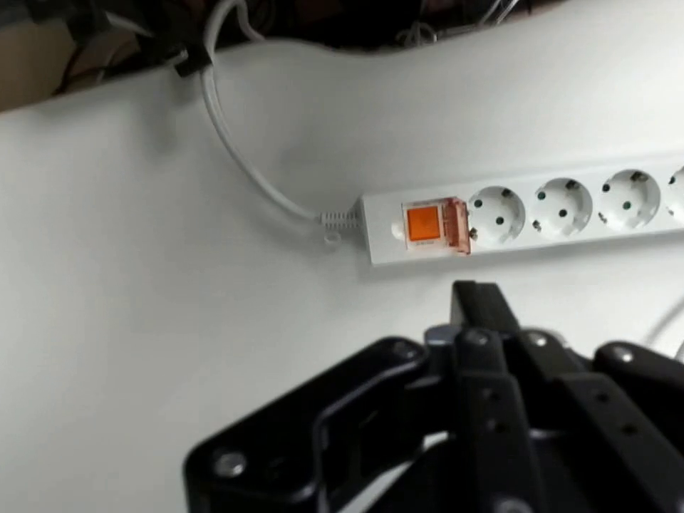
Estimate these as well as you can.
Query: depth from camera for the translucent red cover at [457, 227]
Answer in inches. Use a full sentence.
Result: Relative to the camera, the translucent red cover at [457, 227] sits at a depth of 12.9 inches.
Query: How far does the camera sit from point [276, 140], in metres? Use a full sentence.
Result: Point [276, 140] lies at roughly 0.368 metres from the camera.
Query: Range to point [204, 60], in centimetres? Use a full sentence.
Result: The distance from the camera to point [204, 60] is 34.0 centimetres.
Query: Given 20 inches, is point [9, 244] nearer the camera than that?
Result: yes
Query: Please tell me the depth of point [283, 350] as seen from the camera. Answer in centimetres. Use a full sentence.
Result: The depth of point [283, 350] is 40.8 centimetres.
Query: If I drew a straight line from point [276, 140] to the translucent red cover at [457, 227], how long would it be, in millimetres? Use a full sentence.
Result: The actual distance between point [276, 140] and the translucent red cover at [457, 227] is close to 139 millimetres.
